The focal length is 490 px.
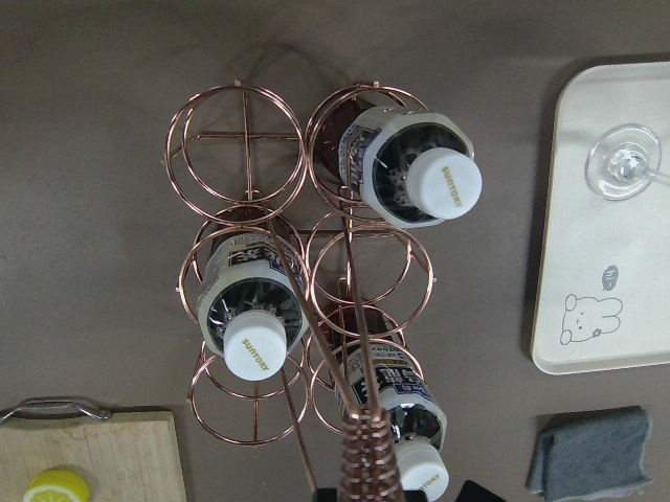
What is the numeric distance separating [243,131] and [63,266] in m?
0.20

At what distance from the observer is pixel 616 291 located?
49.3 centimetres

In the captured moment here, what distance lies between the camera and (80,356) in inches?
18.37

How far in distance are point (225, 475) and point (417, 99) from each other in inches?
17.23

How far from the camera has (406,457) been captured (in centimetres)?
28.4

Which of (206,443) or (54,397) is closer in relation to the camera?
(54,397)

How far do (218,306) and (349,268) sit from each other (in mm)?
195

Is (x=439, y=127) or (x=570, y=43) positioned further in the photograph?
(x=570, y=43)

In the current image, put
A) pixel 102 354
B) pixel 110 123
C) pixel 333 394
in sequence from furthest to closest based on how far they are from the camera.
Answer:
pixel 333 394, pixel 102 354, pixel 110 123

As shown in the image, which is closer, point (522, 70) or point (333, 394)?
point (522, 70)

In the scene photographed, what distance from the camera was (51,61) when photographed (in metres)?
0.37

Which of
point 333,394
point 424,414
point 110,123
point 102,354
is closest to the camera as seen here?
point 424,414

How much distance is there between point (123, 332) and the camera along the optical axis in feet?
1.51

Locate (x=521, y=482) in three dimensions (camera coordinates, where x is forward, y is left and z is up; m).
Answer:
(0.585, -0.224, -0.276)

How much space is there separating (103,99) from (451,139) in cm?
28.5

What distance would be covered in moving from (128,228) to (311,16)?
0.23 metres

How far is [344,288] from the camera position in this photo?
462 millimetres

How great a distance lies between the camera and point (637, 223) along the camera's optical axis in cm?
46.6

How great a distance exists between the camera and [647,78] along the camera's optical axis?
41.2 cm

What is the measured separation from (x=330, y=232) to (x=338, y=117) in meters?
0.11

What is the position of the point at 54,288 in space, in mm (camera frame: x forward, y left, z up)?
(439, 253, -31)

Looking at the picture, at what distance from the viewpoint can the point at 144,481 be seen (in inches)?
20.05

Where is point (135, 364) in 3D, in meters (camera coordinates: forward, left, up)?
(0.475, 0.195, -0.108)
